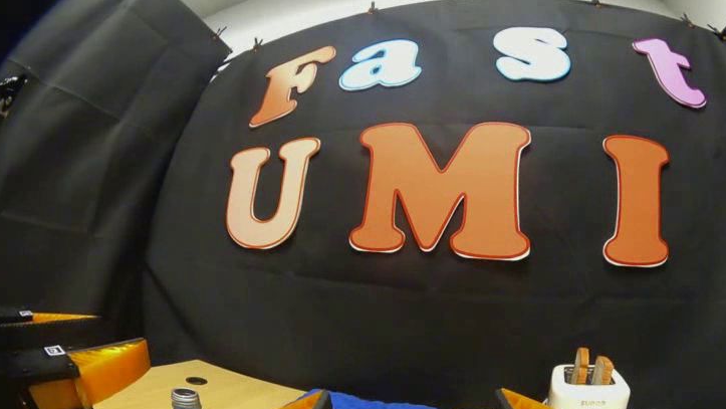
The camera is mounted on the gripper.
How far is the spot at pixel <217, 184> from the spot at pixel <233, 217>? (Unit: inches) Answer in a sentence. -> The Euclidean distance from the spot at pixel <217, 184> to the spot at pixel <233, 217> measures 6.5 in.
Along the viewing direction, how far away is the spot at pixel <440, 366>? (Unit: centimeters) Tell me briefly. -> The depth of the spot at pixel <440, 366> is 56.1 cm.
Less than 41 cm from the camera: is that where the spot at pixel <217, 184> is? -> No
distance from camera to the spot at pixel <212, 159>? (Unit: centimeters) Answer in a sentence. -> In this image, the depth of the spot at pixel <212, 159> is roughly 100.0 cm.
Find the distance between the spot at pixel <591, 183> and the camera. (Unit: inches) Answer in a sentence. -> From the viewpoint of this photo, the spot at pixel <591, 183> is 19.8 in away.
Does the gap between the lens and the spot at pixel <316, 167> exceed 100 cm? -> No
